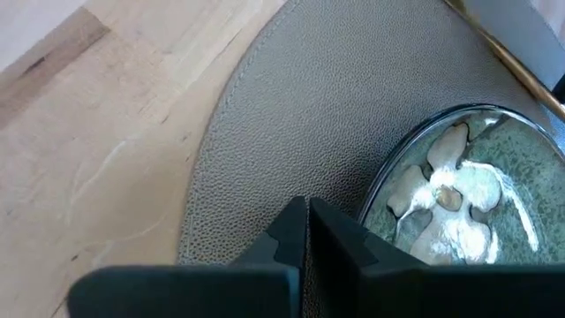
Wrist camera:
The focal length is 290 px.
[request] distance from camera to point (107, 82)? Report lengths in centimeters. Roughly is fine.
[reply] Approximately 10 centimeters
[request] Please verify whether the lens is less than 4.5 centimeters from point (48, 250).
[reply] No
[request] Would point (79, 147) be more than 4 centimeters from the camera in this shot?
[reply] Yes
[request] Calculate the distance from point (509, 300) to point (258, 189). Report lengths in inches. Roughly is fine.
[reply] Approximately 3 inches
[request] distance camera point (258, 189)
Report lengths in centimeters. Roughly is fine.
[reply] Approximately 11 centimeters
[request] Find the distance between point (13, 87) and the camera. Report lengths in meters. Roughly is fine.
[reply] Approximately 0.09 meters
